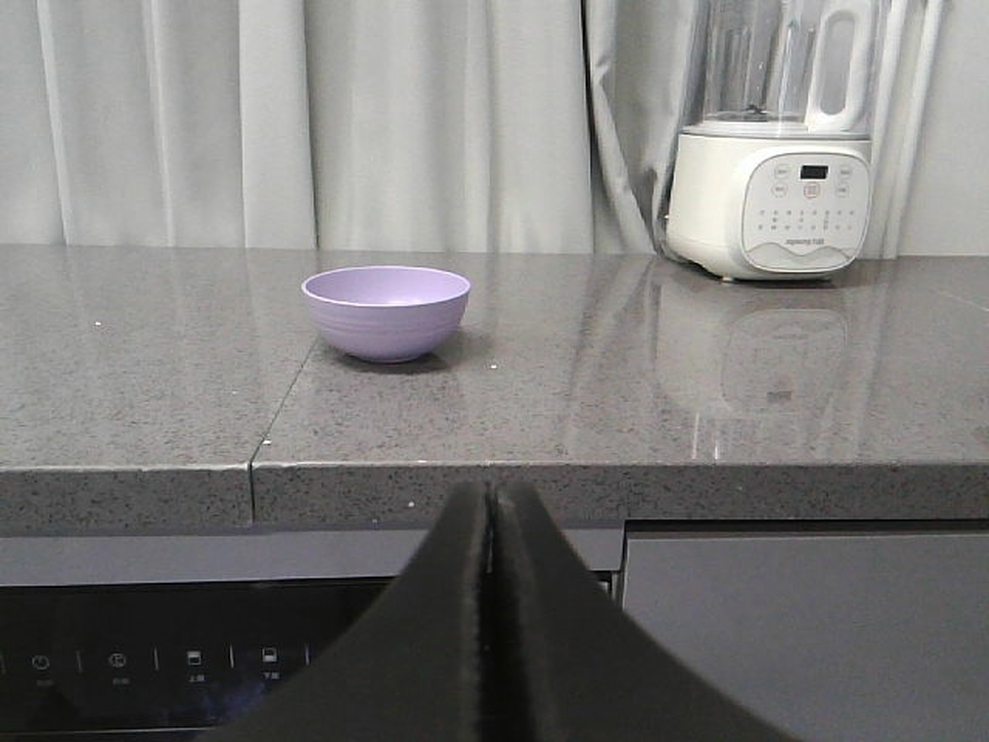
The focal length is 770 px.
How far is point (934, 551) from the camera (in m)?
0.507
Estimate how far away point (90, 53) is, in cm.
96.9
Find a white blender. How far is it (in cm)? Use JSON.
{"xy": [770, 194], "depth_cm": 85.6}
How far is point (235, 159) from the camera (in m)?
1.026
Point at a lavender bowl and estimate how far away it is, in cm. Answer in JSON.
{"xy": [379, 313], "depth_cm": 56.4}
